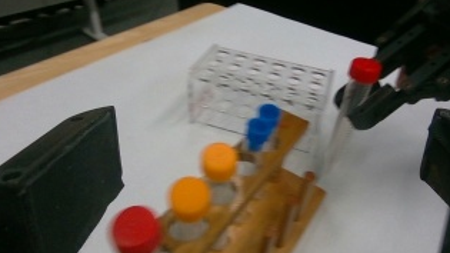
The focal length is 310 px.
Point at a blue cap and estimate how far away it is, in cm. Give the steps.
Pixel: (259, 130)
Opposite edges: (255, 150), (260, 119)
Apparent span = sqrt((260 - 255)**2 + (150 - 119)**2) = 31 px
Physical span ~ 2.1 cm
Distance = focal length * physical span / apparent span = 310 * 2.1 / 31 = 21.0 cm
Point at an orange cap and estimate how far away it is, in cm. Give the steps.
Pixel: (189, 192)
Opposite edges: (186, 178), (194, 220)
Apparent span = sqrt((194 - 186)**2 + (220 - 178)**2) = 43 px
Physical span ~ 2.1 cm
Distance = focal length * physical span / apparent span = 310 * 2.1 / 43 = 15.1 cm
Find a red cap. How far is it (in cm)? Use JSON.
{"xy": [137, 232], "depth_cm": 13.0}
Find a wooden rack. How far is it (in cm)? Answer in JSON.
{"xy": [265, 215], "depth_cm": 27.3}
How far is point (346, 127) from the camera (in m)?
0.25
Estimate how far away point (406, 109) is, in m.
0.44
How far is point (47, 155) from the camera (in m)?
0.06
